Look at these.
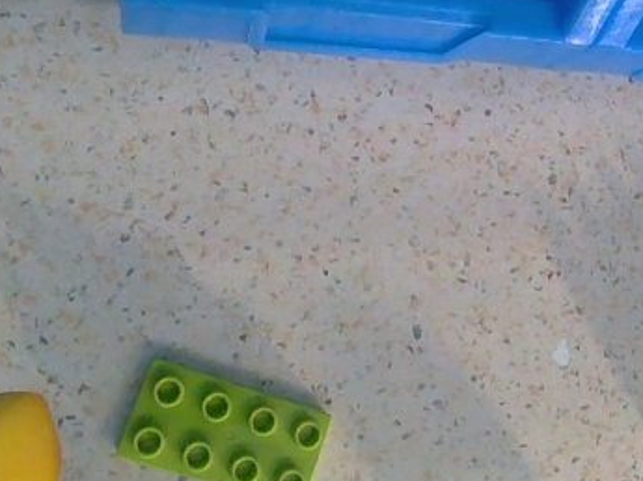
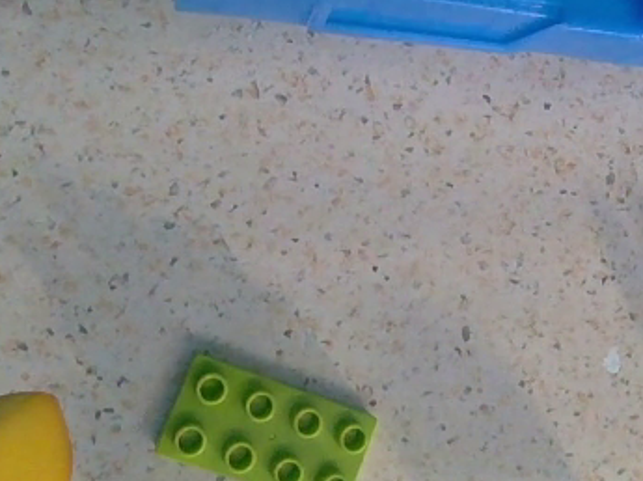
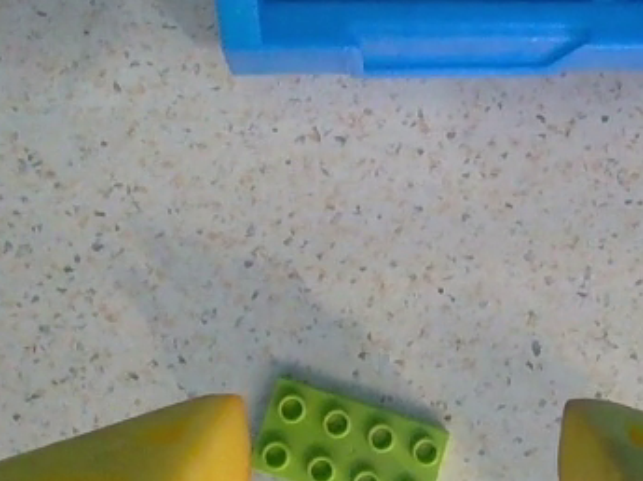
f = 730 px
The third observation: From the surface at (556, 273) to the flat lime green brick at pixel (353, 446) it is 4 inches.
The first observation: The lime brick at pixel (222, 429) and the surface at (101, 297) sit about 2 inches from each other.
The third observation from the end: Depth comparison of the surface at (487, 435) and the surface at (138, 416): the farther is the surface at (487, 435).
